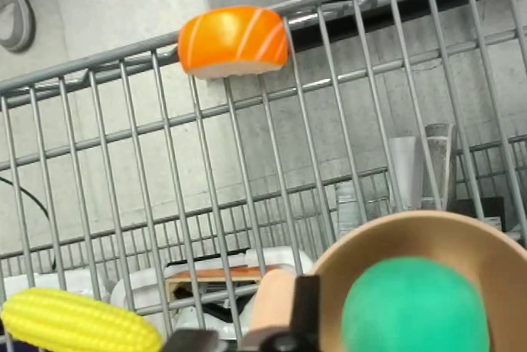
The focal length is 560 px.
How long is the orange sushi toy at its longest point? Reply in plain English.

The span of the orange sushi toy along its longest direction is 5.9 centimeters.

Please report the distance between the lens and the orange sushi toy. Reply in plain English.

The camera's distance to the orange sushi toy comes out to 28.1 centimeters.

